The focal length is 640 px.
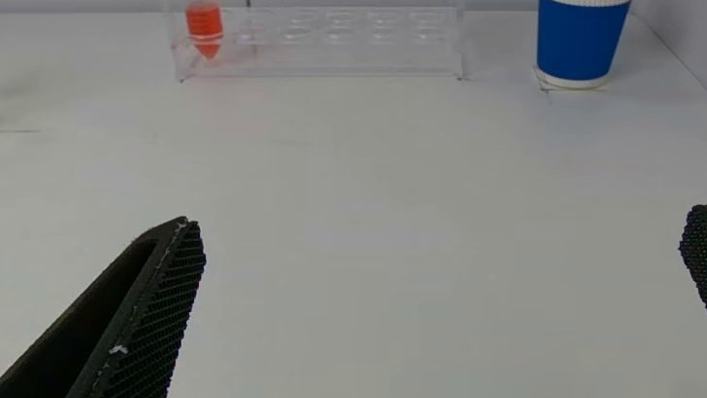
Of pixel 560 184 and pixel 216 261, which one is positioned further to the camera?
pixel 560 184

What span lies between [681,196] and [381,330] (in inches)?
8.44

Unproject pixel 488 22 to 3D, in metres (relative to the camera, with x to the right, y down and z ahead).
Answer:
(0.135, -0.174, 0.642)

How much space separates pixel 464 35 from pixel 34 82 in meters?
0.378

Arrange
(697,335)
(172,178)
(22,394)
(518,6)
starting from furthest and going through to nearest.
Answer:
(518,6)
(172,178)
(697,335)
(22,394)

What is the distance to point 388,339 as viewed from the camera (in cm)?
29.0

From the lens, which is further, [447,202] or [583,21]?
[583,21]

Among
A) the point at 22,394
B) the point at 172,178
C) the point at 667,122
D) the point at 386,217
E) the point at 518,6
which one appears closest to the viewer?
the point at 22,394

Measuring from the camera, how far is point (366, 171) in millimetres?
415

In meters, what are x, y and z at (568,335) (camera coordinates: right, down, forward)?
(0.100, 0.063, 0.286)

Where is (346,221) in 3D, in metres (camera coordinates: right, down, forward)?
(-0.003, 0.014, 0.370)

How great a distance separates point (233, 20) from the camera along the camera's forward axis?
1.787ft

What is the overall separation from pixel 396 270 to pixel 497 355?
0.247ft

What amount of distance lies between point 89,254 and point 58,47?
33.8cm

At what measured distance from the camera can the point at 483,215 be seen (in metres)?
0.370

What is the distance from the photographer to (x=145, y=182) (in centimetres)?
41.4

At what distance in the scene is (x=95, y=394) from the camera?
82mm

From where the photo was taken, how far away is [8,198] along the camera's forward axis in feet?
1.326

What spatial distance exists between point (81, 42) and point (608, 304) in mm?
540

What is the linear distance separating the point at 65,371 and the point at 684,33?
58.0 centimetres

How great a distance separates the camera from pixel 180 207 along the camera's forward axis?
15.27 inches

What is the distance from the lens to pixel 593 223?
359 millimetres
